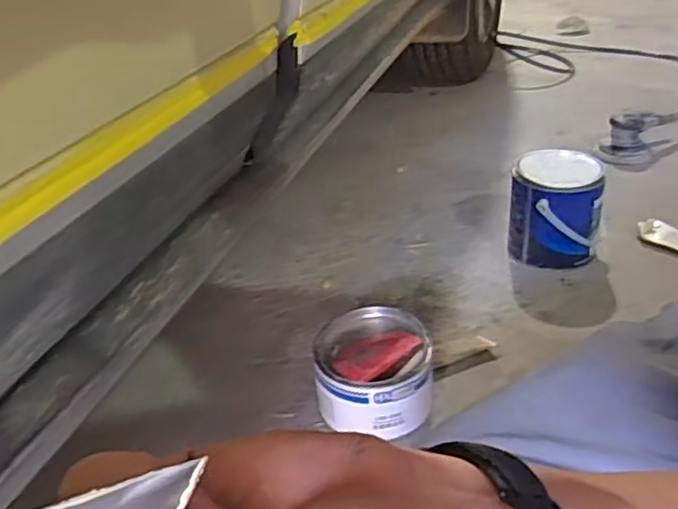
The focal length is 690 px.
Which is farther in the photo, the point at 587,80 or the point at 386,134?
the point at 587,80

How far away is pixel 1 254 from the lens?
0.343 meters

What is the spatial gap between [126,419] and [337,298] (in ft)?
1.260

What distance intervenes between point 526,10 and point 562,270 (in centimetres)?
179.3

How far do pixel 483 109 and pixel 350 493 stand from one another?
172.2 cm

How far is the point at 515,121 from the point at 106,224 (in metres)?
1.438

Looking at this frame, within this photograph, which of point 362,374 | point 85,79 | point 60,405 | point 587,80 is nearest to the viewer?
point 85,79

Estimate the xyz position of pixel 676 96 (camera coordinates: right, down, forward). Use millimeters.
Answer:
(872, -409, 1775)

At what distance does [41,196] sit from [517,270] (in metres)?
0.898

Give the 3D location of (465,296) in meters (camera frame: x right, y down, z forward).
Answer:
(0.201, 0.066, 1.089)

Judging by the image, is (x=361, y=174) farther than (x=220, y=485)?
Yes

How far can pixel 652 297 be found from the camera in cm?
103.4

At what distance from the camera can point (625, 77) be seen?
75.24 inches

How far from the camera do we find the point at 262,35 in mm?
610

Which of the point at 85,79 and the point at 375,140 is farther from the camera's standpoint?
the point at 375,140

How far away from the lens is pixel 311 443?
0.663 feet

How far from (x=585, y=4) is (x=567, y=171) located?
5.625ft

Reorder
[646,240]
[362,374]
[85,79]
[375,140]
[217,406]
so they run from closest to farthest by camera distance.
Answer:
[85,79], [362,374], [217,406], [646,240], [375,140]

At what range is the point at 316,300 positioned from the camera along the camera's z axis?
1119 millimetres

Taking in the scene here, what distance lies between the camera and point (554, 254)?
3.693 ft

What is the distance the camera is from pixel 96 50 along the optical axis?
15.02 inches

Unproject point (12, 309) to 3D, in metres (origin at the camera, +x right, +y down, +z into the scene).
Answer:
(-0.174, 0.029, 0.366)

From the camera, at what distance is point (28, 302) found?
0.379 m
